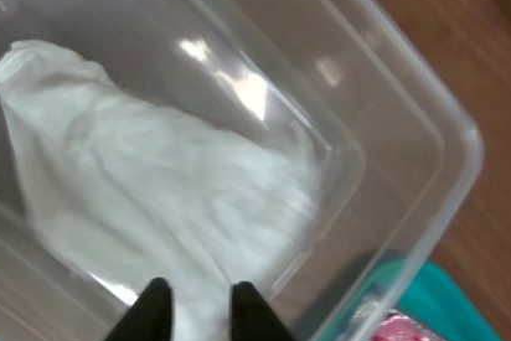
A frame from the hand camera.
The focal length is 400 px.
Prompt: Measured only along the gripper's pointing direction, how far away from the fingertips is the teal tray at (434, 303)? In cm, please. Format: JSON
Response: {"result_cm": 14.4}

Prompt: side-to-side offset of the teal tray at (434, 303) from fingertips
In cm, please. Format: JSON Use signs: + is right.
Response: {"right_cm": 16.9}

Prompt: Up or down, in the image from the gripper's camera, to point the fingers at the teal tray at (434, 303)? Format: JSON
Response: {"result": "down"}

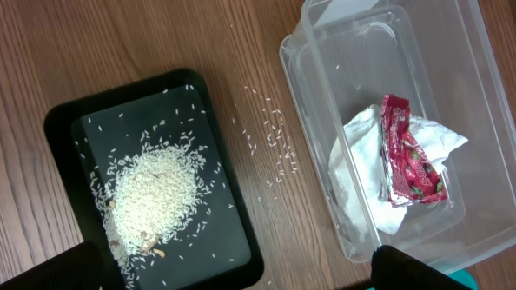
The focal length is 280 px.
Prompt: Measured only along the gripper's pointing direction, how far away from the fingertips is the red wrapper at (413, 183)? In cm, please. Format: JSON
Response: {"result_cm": 21.5}

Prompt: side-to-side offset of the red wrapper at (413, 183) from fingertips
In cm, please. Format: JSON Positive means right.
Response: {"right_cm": 20.6}

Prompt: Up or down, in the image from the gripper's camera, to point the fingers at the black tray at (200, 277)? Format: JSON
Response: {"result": "down"}

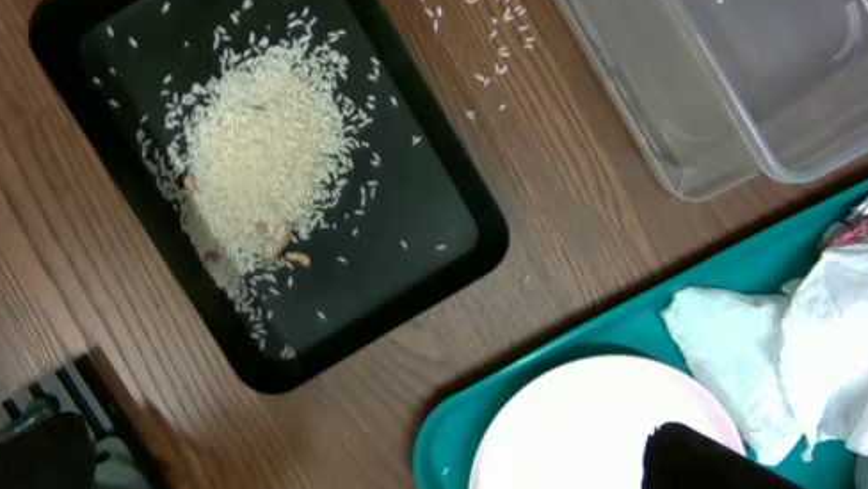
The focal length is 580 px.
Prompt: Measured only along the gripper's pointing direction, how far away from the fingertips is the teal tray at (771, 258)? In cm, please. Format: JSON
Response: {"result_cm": 27.6}

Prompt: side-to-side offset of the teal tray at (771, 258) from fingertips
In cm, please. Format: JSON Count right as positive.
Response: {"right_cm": 27.2}

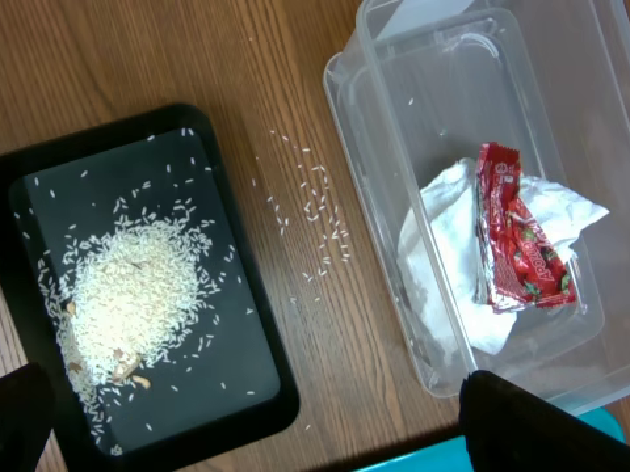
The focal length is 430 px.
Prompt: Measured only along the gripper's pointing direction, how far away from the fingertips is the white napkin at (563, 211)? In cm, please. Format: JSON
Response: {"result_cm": 24.7}

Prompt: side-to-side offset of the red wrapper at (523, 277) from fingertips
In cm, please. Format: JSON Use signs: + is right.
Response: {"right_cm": 20.6}

